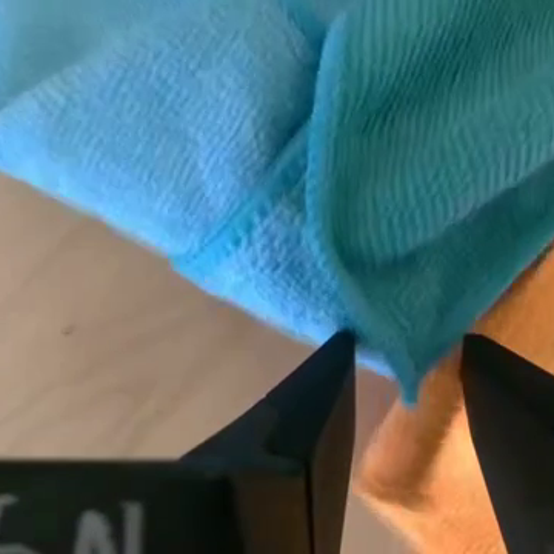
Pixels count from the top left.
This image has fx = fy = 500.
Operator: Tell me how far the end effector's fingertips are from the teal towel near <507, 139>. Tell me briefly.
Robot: Measured from the fingertips, the teal towel near <507, 139> is 5.0 cm away.
